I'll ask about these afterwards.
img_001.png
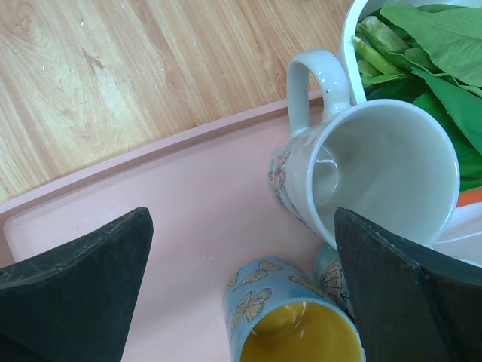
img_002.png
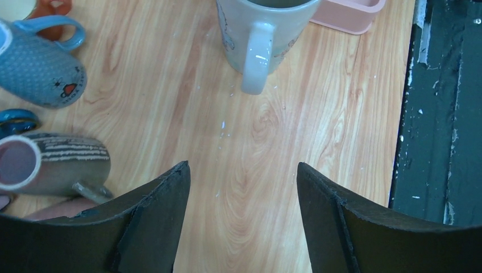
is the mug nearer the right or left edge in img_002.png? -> left
